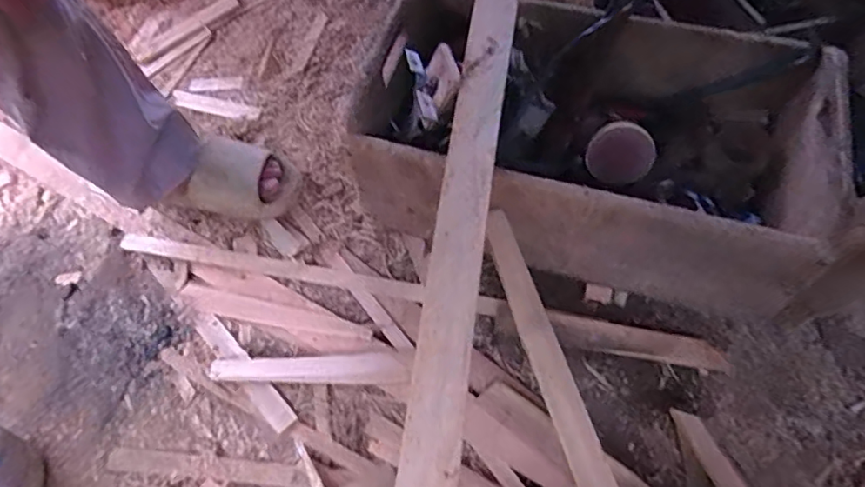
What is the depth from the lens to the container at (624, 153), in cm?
74.3
